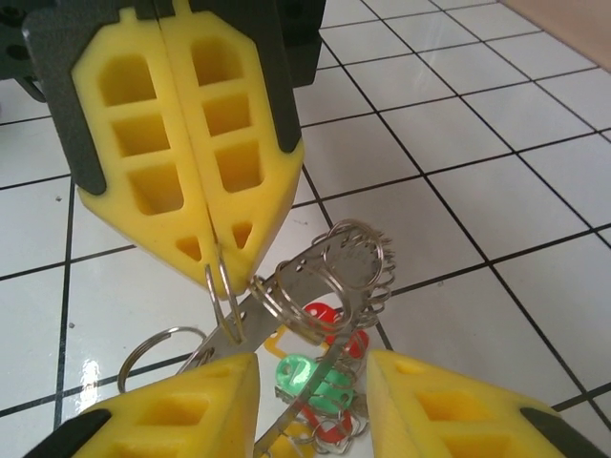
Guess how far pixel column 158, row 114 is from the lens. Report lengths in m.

I'd estimate 0.081 m.

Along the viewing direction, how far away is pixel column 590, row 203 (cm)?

Its depth is about 31.9 cm.

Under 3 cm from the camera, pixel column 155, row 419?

No.

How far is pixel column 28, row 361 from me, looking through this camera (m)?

Approximately 0.235 m.

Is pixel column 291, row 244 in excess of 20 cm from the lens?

Yes.

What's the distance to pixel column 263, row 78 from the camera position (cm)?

Approximately 8.5 cm.

